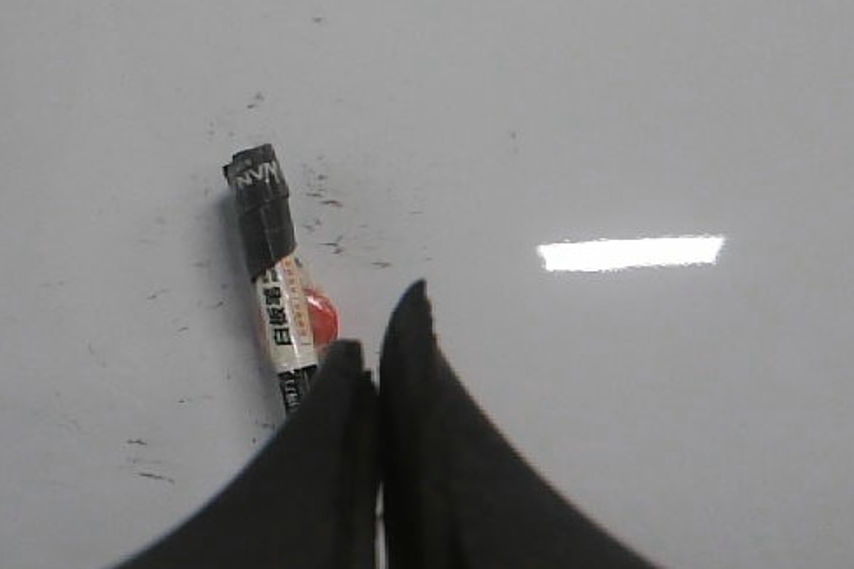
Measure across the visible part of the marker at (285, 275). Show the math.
True size ≈ 1.8 cm
Edges: (253, 283), (303, 272)
Apparent size = √((303 − 253)² + (283 − 272)²) = 51 px
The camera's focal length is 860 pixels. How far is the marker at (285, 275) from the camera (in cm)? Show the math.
Distance from the camera = focal length × true size / apparent size = 860 × 1.8 / 51 = 30.4 cm
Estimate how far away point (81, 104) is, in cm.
33.7
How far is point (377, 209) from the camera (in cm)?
33.2
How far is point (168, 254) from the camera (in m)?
0.329
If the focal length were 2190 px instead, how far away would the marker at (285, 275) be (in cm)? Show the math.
Distance from the camera = focal length × true size / apparent size = 2190 × 1.8 / 51 = 77.3 cm
